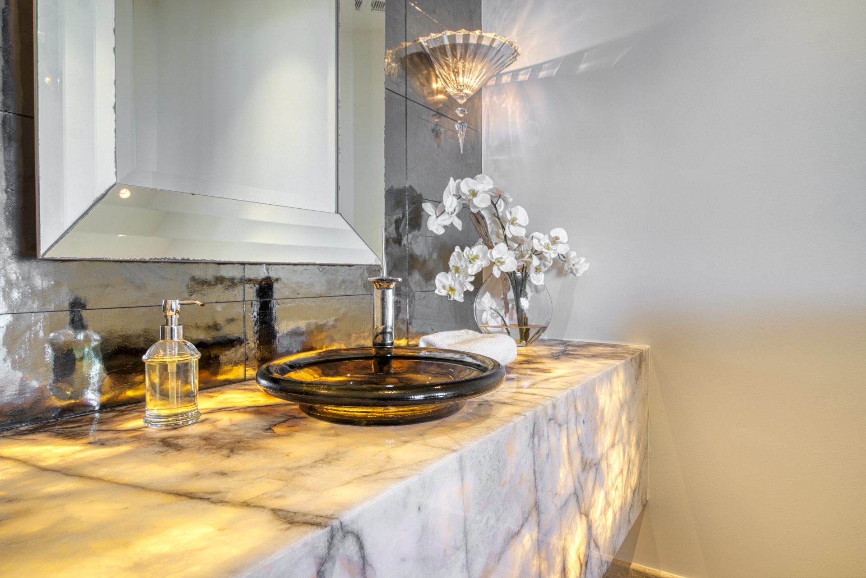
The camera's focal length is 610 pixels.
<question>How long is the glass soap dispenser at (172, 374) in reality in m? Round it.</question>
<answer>0.2</answer>
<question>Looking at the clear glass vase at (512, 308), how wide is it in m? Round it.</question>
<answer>0.2</answer>
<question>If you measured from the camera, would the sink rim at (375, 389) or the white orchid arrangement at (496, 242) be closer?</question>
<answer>sink rim</answer>
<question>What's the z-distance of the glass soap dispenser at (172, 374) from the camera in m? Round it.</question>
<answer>1.0</answer>
